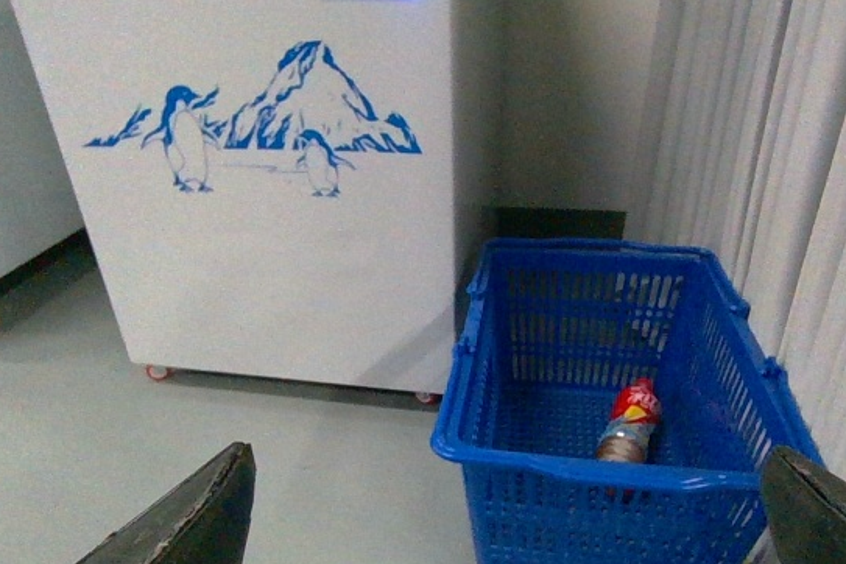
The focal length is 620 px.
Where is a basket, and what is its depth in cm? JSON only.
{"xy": [530, 538], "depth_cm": 62.1}
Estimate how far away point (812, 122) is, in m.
0.525
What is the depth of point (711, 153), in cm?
79.8
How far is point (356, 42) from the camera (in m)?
0.650
